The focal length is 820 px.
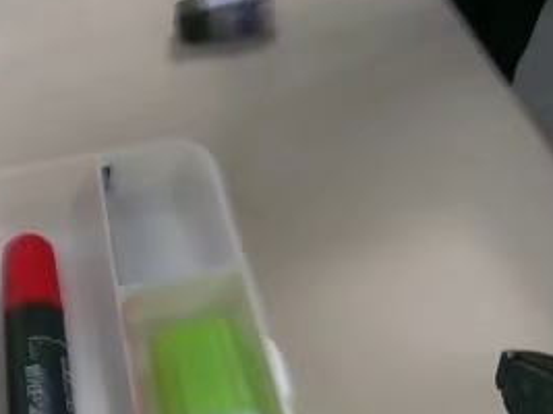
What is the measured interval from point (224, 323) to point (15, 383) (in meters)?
0.061

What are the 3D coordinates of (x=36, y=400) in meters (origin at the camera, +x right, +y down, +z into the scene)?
(-0.062, 0.050, 0.204)

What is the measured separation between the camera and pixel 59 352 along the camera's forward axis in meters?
0.217

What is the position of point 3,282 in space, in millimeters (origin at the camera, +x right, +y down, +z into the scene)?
(-82, 22, 238)

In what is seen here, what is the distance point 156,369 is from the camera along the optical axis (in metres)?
0.222

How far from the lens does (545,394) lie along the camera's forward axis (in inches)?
3.71

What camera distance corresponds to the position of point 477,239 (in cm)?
27.0

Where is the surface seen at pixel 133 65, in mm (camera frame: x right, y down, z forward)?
(-58, -56, 335)

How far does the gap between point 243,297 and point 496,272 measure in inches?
3.13

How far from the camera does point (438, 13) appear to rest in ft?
1.189

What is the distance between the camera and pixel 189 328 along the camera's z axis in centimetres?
23.0

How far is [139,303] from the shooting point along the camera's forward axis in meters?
0.239

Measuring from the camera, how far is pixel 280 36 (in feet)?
1.145

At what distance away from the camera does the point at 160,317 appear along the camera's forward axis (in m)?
0.235
